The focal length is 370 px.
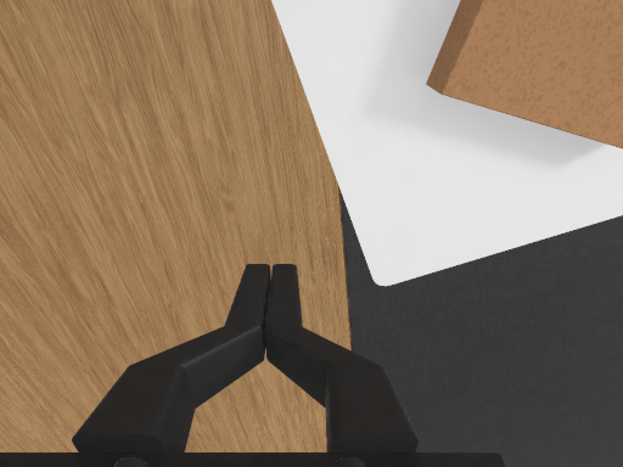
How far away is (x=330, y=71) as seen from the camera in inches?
12.19

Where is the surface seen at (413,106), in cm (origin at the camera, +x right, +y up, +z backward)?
(8.9, 11.1, -32.8)

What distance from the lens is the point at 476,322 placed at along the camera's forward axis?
0.479 meters

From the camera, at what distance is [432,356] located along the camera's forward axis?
20.13 inches

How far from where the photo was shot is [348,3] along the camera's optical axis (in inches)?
11.19

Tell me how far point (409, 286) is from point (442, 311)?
0.064 metres

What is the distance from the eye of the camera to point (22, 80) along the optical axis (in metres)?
1.082

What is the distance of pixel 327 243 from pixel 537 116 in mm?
1152

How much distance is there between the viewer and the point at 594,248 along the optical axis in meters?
0.422

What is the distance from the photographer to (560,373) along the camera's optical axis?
544mm

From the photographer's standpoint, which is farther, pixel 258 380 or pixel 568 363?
pixel 258 380

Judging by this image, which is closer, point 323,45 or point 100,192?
point 323,45

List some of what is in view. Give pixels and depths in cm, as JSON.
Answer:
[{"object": "box", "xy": [539, 62], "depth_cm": 27.5}]

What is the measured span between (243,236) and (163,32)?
0.693 metres

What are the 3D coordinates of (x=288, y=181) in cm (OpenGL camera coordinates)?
(-7.7, 17.8, -128.9)

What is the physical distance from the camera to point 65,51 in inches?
41.22

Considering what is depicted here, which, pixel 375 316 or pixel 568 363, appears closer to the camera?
pixel 375 316

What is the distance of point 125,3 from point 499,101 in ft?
3.529
